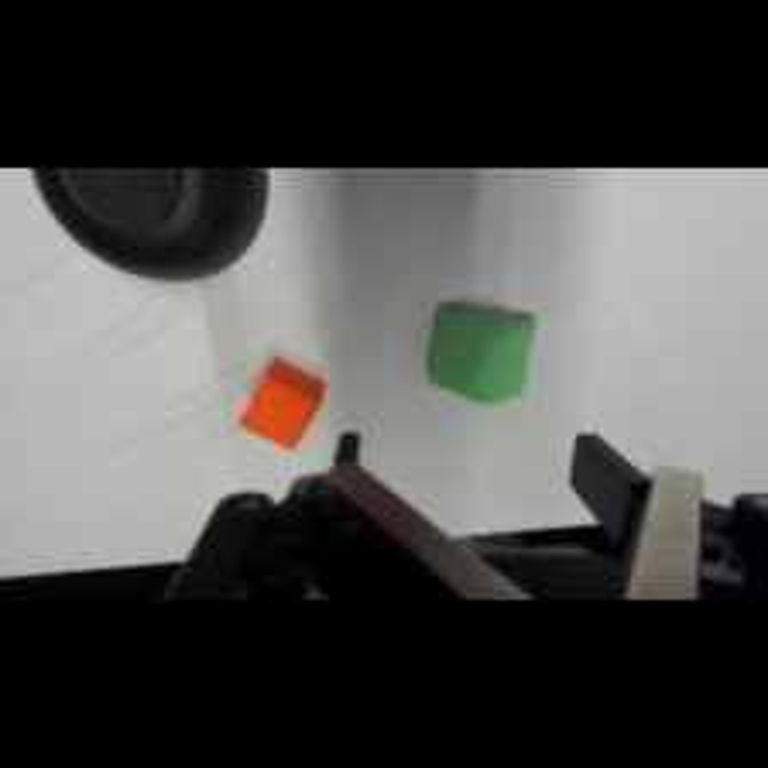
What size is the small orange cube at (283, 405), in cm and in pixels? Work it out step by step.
Real size: about 6.6 cm
Endpoints: (268, 436), (300, 372)
Size in pixels = sqrt((300 - 268)^2 + (436 - 372)^2) = 72 px
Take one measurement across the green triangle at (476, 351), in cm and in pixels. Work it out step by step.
Real size: about 9.2 cm
Endpoints: (428, 342), (526, 362)
Size in pixels = sqrt((526 - 428)^2 + (362 - 342)^2) = 100 px
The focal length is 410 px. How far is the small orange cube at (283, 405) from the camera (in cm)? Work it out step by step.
Depth = focal length * real size / size in pixels = 410 * 6.6 / 72 = 37.6 cm
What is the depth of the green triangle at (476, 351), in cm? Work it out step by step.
Depth = focal length * real size / size in pixels = 410 * 9.2 / 100 = 37.7 cm
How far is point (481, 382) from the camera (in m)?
0.377
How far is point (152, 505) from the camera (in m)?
0.450
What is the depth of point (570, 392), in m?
0.438
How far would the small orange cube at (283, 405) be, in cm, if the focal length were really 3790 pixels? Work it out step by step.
Depth = focal length * real size / size in pixels = 3790 * 6.6 / 72 = 347.4 cm
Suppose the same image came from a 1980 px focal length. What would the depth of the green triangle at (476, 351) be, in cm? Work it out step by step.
Depth = focal length * real size / size in pixels = 1980 * 9.2 / 100 = 182.2 cm
